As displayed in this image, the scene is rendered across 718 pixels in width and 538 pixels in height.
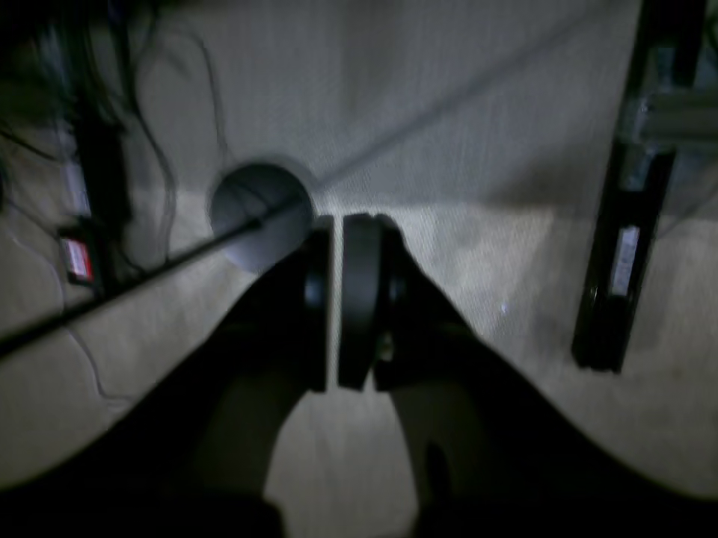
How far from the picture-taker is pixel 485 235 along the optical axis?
0.38 meters

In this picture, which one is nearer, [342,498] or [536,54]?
[536,54]

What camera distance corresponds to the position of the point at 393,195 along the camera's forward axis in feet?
1.30

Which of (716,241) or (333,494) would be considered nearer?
(716,241)

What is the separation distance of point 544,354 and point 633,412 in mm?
103

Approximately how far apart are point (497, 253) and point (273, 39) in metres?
0.29

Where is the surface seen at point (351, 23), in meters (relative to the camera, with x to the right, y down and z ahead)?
(-0.006, -0.216, 0.358)

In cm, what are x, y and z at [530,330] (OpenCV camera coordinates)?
(16.8, 6.0, 39.9)

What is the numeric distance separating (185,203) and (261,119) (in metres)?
0.14

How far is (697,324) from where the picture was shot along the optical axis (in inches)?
14.16

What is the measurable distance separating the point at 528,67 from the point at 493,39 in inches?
1.42

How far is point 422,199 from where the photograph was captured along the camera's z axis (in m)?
0.39

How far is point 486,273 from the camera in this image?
39.3cm

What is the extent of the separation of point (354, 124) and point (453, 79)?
0.314 feet

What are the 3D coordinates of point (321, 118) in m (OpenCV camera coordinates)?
(-0.037, -0.145, 0.393)

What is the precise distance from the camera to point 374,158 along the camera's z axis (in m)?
0.39

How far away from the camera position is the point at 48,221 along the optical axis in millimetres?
489

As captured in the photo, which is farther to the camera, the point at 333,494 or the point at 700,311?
the point at 333,494

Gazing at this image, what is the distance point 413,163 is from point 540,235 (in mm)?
134

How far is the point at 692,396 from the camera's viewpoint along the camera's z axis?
0.38 m

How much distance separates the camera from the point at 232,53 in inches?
15.67
